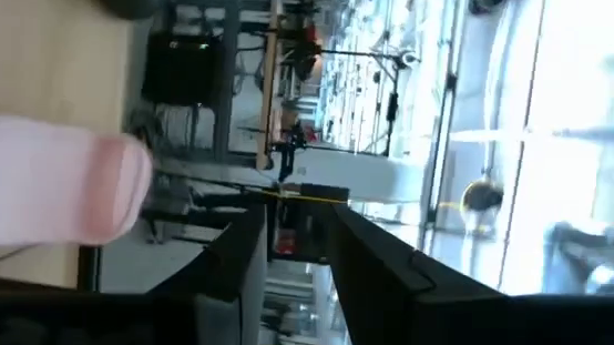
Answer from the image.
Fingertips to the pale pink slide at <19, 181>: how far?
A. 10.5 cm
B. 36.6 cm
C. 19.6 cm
C.
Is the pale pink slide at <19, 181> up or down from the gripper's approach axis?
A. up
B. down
B.
